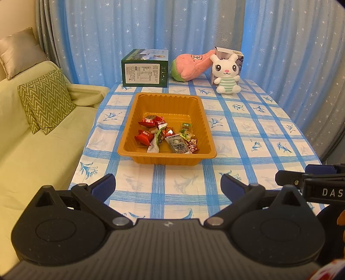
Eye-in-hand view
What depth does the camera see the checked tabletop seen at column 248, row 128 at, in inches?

20.3 in

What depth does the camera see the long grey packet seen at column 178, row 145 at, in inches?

16.2 in

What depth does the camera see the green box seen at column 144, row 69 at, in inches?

25.2 in

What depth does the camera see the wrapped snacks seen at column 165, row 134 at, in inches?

17.6 in

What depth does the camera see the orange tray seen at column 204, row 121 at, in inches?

16.9 in

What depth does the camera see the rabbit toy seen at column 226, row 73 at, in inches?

24.9 in

